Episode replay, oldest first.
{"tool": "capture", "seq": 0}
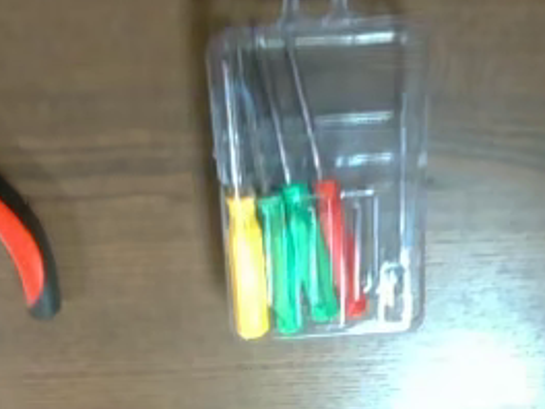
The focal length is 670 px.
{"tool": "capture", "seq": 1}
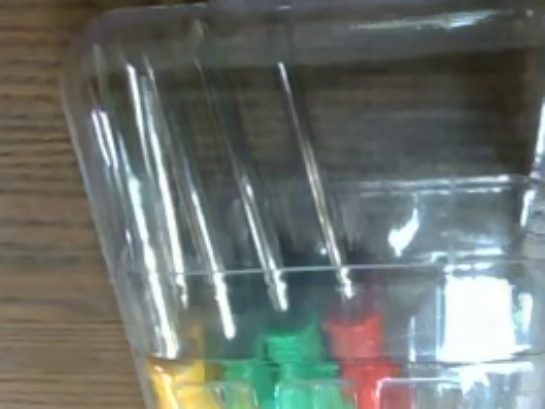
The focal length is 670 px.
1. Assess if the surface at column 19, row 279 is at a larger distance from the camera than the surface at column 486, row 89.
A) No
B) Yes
B)
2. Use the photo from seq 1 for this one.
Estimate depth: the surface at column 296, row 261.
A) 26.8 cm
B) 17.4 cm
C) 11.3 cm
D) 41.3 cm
C)
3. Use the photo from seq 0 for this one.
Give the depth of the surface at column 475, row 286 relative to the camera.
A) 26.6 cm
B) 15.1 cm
A)
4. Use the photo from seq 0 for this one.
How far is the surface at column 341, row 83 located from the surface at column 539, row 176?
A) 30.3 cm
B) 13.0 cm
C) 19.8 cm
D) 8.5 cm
D)
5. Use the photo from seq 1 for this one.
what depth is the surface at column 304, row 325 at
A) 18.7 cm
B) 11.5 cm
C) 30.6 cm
B)
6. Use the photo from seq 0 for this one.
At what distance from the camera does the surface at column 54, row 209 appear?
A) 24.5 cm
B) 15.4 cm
A)
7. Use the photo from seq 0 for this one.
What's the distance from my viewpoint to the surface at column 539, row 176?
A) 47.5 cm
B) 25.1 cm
B)
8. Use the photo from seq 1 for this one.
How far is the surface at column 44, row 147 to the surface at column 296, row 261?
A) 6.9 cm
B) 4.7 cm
B)
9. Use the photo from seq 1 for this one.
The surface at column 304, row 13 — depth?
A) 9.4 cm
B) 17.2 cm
A)
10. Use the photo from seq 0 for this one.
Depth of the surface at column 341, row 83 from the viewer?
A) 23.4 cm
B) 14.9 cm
A)
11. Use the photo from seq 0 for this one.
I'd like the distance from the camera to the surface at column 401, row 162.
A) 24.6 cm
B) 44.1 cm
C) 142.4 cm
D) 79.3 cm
A)
